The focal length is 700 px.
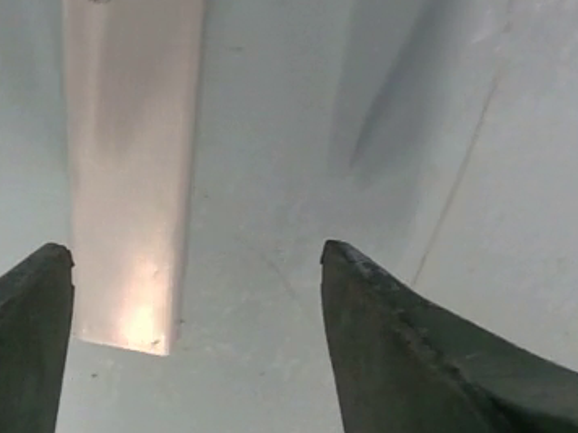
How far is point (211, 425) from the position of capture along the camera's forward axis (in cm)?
21.5

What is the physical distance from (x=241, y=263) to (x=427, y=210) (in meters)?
0.047

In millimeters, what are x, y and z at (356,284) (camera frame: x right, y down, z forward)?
(11, 11, 118)

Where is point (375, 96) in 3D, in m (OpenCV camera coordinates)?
(0.017, -0.024, 0.144)

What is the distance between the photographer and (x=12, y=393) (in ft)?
0.316

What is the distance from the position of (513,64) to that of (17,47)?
0.332ft

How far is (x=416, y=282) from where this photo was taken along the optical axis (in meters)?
0.173

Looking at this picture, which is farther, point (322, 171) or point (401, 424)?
point (322, 171)

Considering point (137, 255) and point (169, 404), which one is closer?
point (137, 255)

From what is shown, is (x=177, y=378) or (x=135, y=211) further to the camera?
(x=177, y=378)

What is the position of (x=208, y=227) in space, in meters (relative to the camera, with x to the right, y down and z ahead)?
(-0.020, 0.003, 0.168)

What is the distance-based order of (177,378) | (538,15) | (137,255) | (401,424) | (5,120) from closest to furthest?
(401,424)
(538,15)
(5,120)
(137,255)
(177,378)

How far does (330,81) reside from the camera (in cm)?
14.3

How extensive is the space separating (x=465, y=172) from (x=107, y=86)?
0.079 meters

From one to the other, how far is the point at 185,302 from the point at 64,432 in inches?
3.08

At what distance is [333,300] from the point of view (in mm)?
138

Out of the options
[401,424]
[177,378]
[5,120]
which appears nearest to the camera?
[401,424]

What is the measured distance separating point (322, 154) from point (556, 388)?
0.086 metres

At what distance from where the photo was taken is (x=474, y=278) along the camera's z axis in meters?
0.171

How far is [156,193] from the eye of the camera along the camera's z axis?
16.2cm

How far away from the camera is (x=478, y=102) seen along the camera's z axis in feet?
0.471

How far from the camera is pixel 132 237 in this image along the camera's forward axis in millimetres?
171

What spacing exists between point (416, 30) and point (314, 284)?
6.9 centimetres
